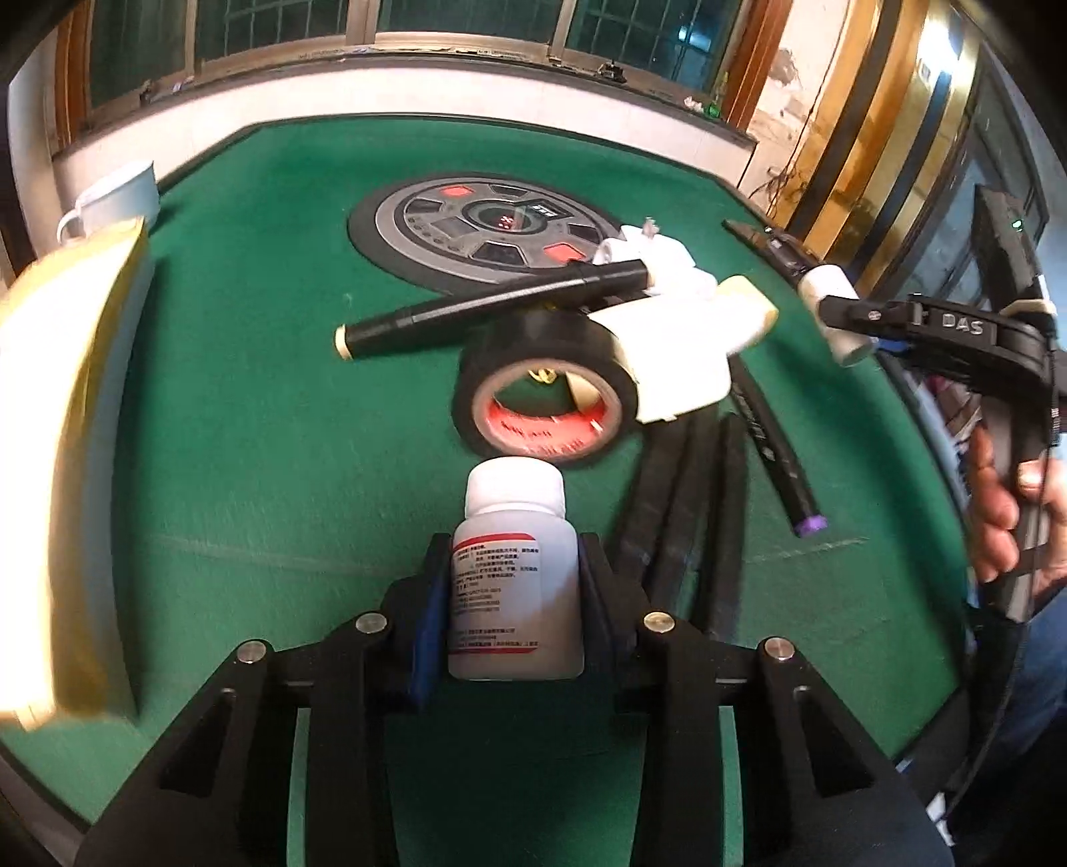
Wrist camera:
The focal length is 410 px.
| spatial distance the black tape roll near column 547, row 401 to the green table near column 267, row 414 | 11.8 cm |
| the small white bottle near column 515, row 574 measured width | 3.3 cm |
